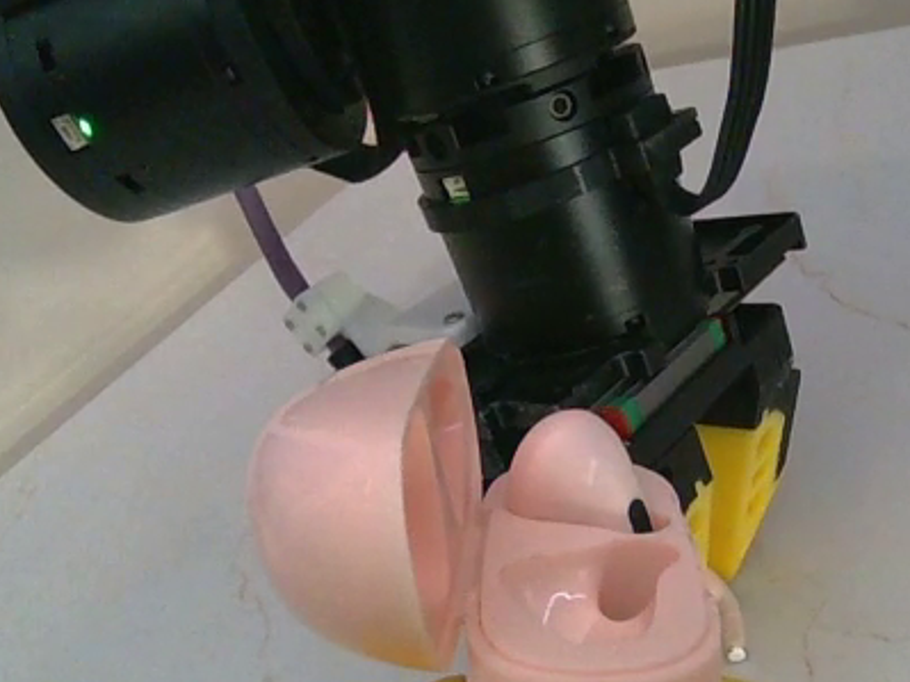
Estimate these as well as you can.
**If you scanned the image starting at its left edge, which would you reach last, the lid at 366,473 or the small pink earbud at 573,475?
(A) the lid
(B) the small pink earbud**
B

**Sweeping the small pink earbud at 573,475 away from the lid means moving it which way in the image, right or left?
(A) right
(B) left**
A

